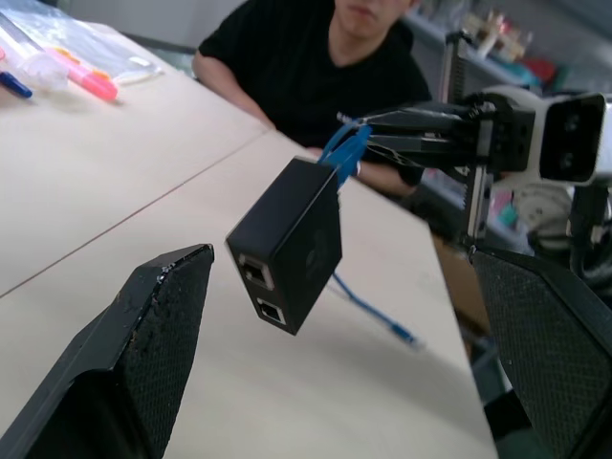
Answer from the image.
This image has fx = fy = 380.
**Question:** From where this photo was taken, how far away is the spot at (545, 357)? (in m)
**Answer:** 0.071 metres

**Question:** How far is the spot at (354, 50) from me, looking through this camera? (in m)
**Answer:** 0.832 metres

**Question:** Is distance camera to the spot at (541, 339) smaller than 0.1 metres? (Y/N)
**Answer:** Y

**Question:** Of the spot at (366, 66) and the spot at (122, 200), which one is farther from the camera?
**Answer:** the spot at (366, 66)

**Question:** From the camera's point of view, which is nearer: the spot at (598, 109) or the spot at (102, 234)?
**Answer:** the spot at (598, 109)

**Question:** distance the spot at (122, 200) and the spot at (102, 234)
(in m)
**Answer:** 0.050 metres

